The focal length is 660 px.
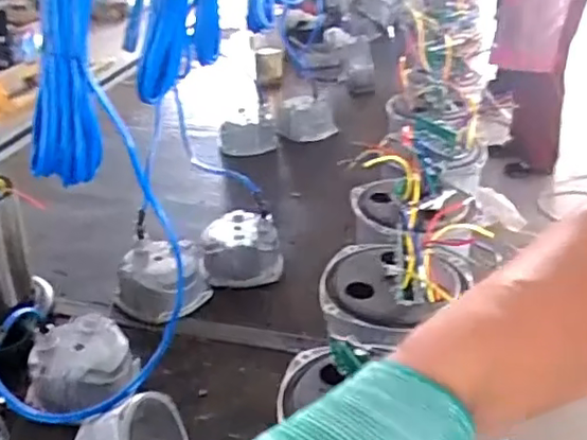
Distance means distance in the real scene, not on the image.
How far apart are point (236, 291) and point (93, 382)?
30.7 centimetres

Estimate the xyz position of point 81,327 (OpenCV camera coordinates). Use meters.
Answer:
(-0.270, 0.136, 0.811)

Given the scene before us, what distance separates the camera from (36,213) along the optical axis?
3.994 feet

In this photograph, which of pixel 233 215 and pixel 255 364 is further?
pixel 233 215

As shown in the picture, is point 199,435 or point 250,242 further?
point 250,242

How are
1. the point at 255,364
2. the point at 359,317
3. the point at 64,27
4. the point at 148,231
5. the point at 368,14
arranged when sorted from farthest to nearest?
1. the point at 368,14
2. the point at 148,231
3. the point at 255,364
4. the point at 64,27
5. the point at 359,317

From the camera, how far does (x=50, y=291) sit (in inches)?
39.65

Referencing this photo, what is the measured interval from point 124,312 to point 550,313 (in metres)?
0.76

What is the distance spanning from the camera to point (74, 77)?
656 millimetres

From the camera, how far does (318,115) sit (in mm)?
1596

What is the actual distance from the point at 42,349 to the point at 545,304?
64.1 centimetres

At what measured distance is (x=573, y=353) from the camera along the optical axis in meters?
0.29

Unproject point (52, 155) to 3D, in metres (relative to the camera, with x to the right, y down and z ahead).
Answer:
(-0.257, -0.069, 0.687)

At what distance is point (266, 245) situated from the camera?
1030 mm

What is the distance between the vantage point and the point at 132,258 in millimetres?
965

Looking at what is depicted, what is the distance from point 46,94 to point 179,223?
0.62m

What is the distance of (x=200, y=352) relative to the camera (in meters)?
0.88

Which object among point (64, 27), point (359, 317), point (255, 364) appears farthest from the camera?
point (255, 364)

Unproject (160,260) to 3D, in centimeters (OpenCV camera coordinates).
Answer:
(-19.7, 6.0, 96.0)

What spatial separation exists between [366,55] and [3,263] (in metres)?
1.25

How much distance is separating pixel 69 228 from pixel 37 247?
8.1 cm

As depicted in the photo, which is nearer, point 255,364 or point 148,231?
point 255,364

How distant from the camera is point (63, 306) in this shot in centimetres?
97.6
